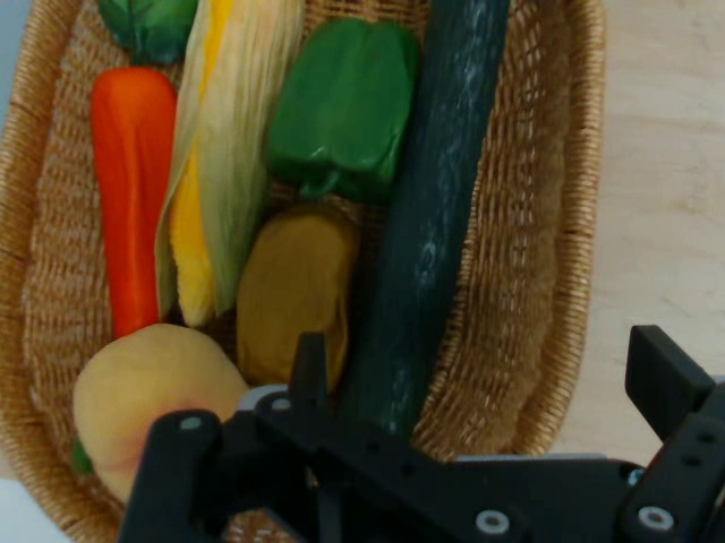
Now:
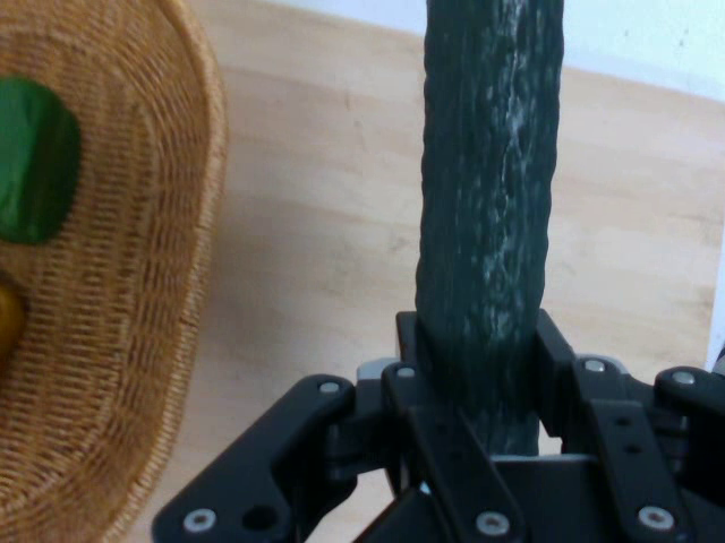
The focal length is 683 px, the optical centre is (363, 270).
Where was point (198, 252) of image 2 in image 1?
[590, 154]
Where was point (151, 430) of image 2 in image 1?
[546, 354]
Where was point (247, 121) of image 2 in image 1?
hidden
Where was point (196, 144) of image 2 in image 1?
[529, 61]
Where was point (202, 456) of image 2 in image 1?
hidden
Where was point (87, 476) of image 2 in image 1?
[449, 418]
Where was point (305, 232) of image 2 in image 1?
[651, 147]
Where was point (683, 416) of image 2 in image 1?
out of view
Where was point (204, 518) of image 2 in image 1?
on the gripper
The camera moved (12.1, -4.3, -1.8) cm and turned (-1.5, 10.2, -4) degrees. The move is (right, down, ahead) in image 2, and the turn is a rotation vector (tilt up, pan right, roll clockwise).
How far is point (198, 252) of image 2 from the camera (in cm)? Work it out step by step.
Match in image 1: (590, 154)
Lens distortion: small
With the camera's turn undone = (590, 154) rotated by (1.5, -10.2, 4) degrees = (470, 152)
Shift in x = 470 - 198 = 272 px
Pixels from centre = 470 - 363 = 107 px
Depth = (focal length * move right - pixels from centre * move ahead) / shift = (683 * 12.1 - 107 * (-1.8)) / 272 = (8264.3 - (-192.6)) / 272 = 8456.9 / 272 = 31.1 cm
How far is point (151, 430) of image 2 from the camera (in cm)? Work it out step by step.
Match in image 1: (546, 354)
Lens distortion: small
With the camera's turn undone = (546, 354) rotated by (1.5, -10.2, 4) degrees = (415, 342)
Shift in x = 415 - 151 = 264 px
Pixels from centre = 415 - 363 = 52 px
Depth = (focal length * move right - pixels from centre * move ahead) / shift = (683 * 12.1 - 52 * (-1.8)) / 264 = (8264.3 - (-93.6)) / 264 = 8357.9 / 264 = 31.7 cm
